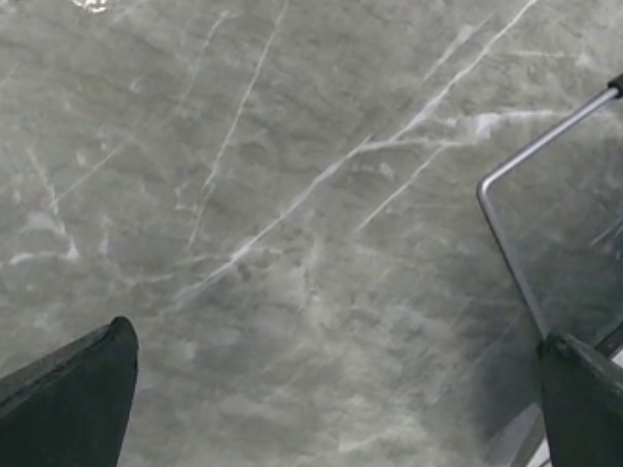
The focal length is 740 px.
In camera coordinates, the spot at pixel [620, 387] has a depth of eleven centimetres.
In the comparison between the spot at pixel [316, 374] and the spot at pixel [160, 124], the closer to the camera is the spot at pixel [160, 124].
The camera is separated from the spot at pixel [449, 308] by thirty-six centimetres.
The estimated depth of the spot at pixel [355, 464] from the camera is thirty-six centimetres.
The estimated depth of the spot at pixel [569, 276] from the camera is thirty-nine centimetres.
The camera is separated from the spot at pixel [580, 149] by thirty-seven centimetres.
